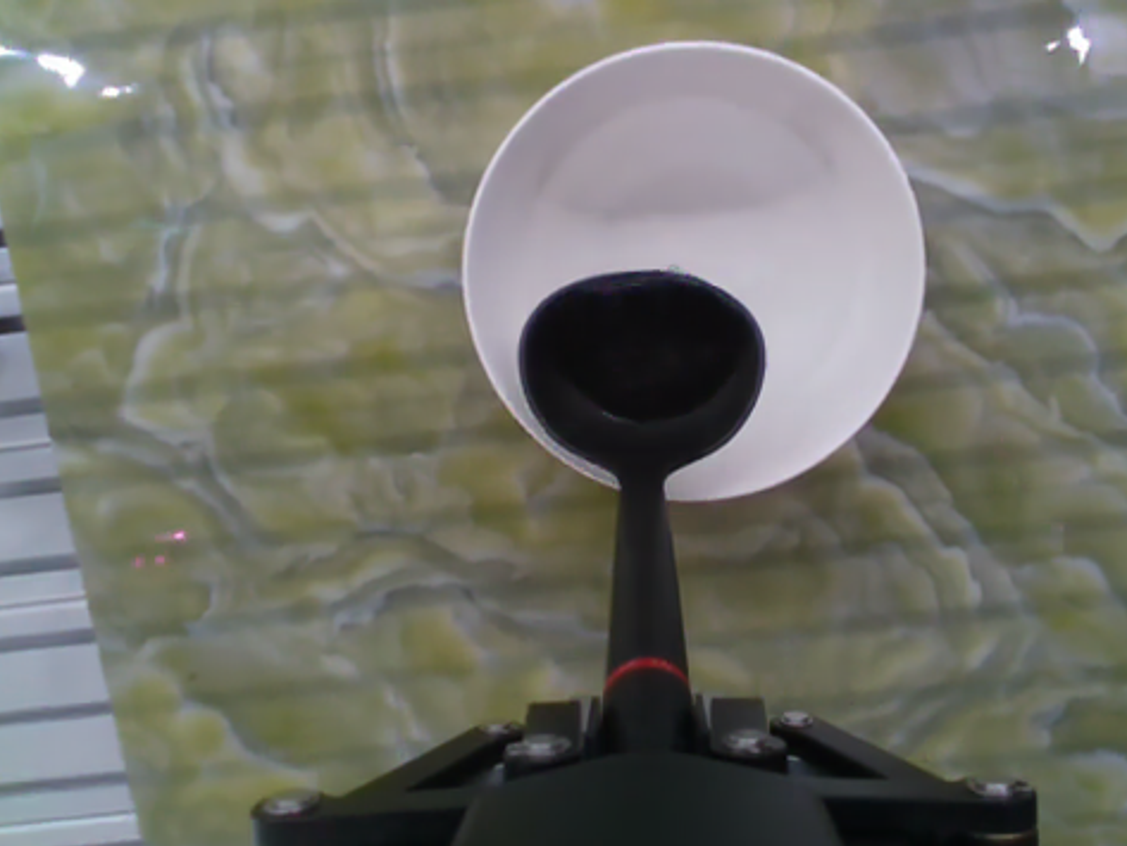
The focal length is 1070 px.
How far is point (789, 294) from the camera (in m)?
0.49
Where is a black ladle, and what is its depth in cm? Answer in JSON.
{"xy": [642, 341], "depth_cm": 32.7}
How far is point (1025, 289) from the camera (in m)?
0.51
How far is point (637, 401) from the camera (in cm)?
33.2
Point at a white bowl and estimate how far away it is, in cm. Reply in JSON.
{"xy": [694, 158], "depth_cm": 48.1}
